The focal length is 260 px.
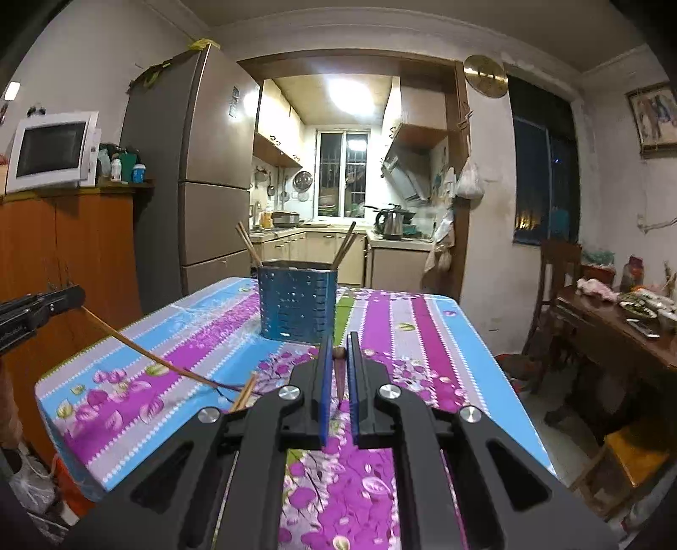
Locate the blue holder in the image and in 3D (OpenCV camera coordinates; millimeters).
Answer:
(297,307), at (-76, 49, 459)

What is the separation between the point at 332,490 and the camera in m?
0.187

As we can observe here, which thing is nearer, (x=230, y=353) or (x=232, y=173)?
(x=230, y=353)

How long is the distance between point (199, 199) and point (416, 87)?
5.547 ft

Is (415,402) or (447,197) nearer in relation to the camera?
(415,402)

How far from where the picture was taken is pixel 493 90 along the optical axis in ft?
3.891

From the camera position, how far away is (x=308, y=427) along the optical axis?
6.7 centimetres

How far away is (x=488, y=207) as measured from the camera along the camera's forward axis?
1399mm

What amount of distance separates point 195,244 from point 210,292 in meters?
0.385

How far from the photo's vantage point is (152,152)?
851 mm

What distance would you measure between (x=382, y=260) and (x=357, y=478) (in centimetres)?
166.7

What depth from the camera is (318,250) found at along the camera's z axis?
3334mm

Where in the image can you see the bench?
(638, 455)

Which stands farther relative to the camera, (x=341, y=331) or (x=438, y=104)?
(x=438, y=104)

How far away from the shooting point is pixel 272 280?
0.455m

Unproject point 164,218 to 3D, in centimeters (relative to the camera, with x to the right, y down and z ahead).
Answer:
(-75.5, -26.2, 90.9)

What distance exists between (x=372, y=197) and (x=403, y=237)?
67.99 inches

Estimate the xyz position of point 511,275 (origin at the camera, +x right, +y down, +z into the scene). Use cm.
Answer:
(116.6, -3.2, 149.2)

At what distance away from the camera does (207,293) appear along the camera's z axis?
0.717 metres
